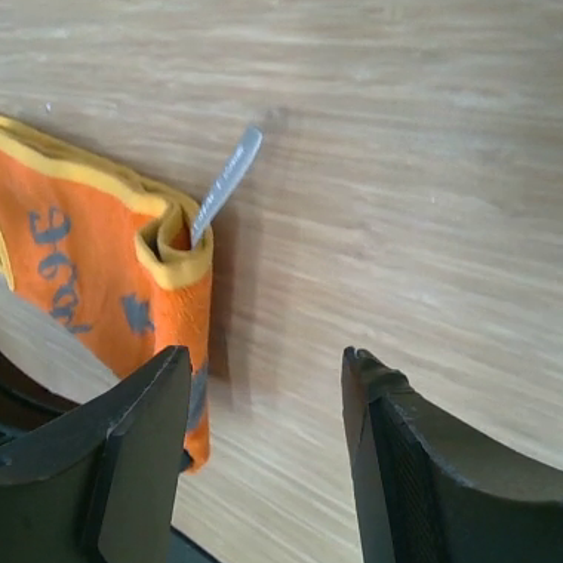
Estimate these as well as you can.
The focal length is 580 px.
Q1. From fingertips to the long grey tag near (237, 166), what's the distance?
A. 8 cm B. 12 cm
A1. B

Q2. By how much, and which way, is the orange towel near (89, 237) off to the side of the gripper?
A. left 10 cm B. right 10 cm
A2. A

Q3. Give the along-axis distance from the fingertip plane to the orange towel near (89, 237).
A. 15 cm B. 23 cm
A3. A

